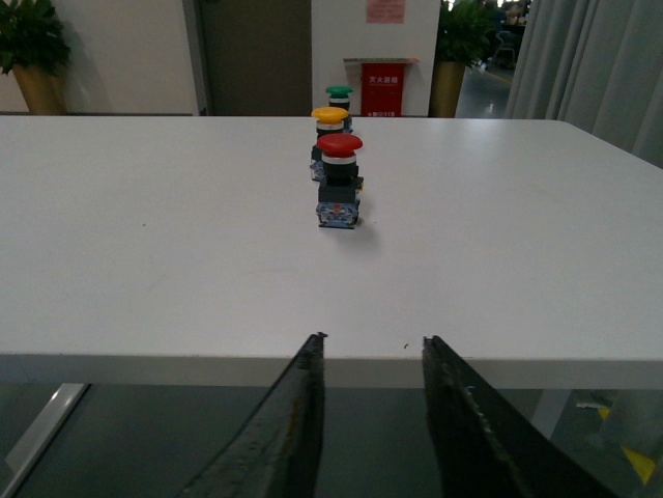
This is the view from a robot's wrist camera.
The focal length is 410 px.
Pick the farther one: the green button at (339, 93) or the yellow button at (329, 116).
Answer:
green button
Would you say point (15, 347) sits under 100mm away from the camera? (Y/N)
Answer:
N
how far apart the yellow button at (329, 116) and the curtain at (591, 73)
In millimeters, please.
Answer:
1092
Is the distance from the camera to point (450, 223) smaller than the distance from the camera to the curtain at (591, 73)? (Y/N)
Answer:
Y
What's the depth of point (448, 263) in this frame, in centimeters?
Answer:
32.7
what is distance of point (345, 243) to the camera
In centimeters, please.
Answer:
35.1
